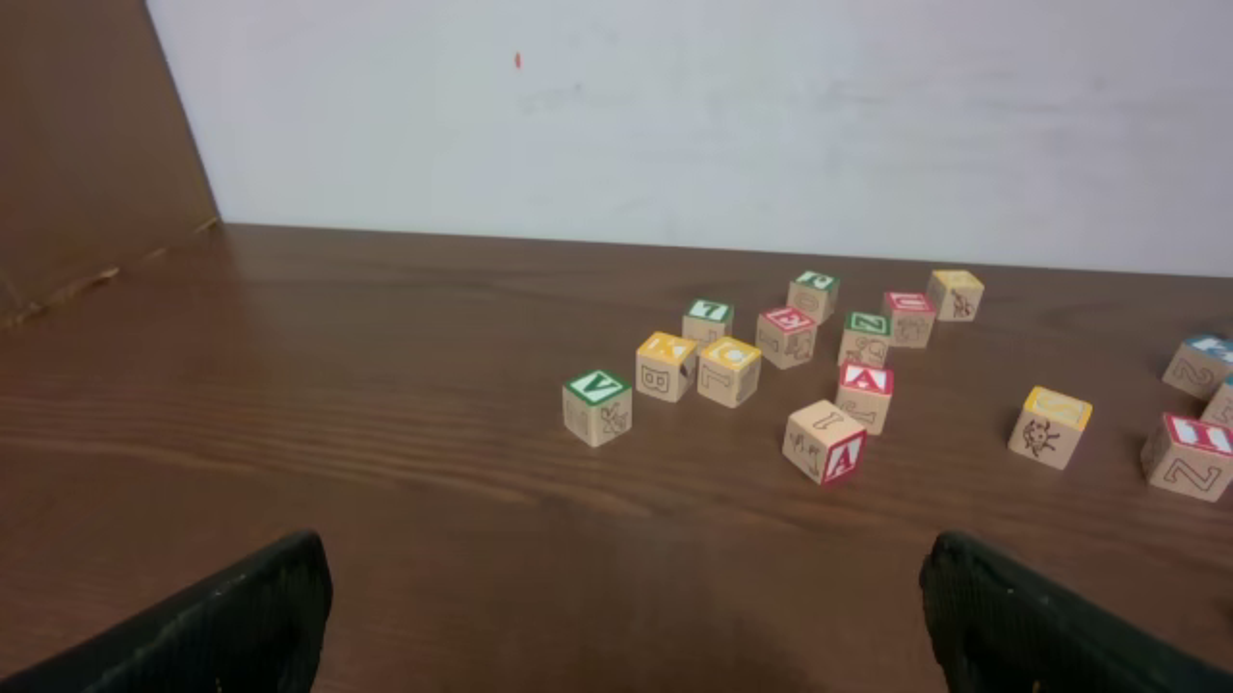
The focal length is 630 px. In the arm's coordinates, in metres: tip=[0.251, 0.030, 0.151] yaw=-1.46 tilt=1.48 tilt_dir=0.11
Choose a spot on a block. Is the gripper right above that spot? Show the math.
Block: pixel (1047, 434)
Spot straight below the gripper: below the image
Error right in the image ≈ 0.237 m
Error up in the image ≈ 0.204 m
Image right, in the arm's axes = (cos(yaw), sin(yaw)) = (cos(-1.46), sin(-1.46)) = (0.111, -0.994)
Image up, in the arm's axes = (-sin(yaw), cos(yaw)) = (0.994, 0.111)
Move = error right × image right + error up × image up = 0.237 × (0.111, -0.994) + 0.204 × (0.994, 0.111) = (0.229, -0.213) m
New position = tip + move = (0.251, 0.030) + (0.229, -0.213) = (0.480, -0.183) m
Length of the move = √(0.229² + (-0.213)²) = 0.313 m
Lined up (within 0.02 m)? 0.313 ≥ 0.02, so no
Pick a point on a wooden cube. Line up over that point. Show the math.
Wooden cube: pixel (1187, 451)
Spot straight below the gripper: below the image
Error right in the image ≈ 0.294 m
Error up in the image ≈ 0.181 m
Image right, in the arm's axes = (cos(yaw), sin(yaw)) = (cos(-1.46), sin(-1.46)) = (0.111, -0.994)
Image up, in the arm's axes = (-sin(yaw), cos(yaw)) = (0.994, 0.111)
Move = error right × image right + error up × image up = 0.294 × (0.111, -0.994) + 0.181 × (0.994, 0.111) = (0.213, -0.272) m
New position = tip + move = (0.251, 0.030) + (0.213, -0.272) = (0.464, -0.242) m
Length of the move = √(0.213² + (-0.272)²) = 0.345 m
Already lined up (within 0.02 m)? 0.345 ≥ 0.02, so no
